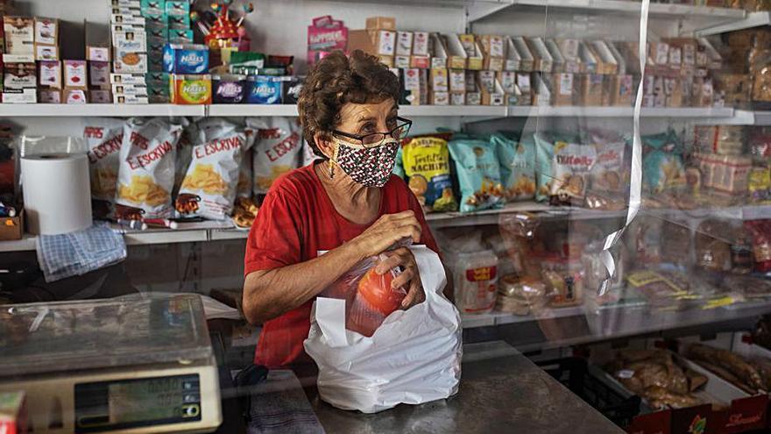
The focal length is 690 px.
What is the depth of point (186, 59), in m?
2.172
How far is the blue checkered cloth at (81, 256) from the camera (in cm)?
207.4
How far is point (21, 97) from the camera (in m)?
1.991
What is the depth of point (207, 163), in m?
2.322
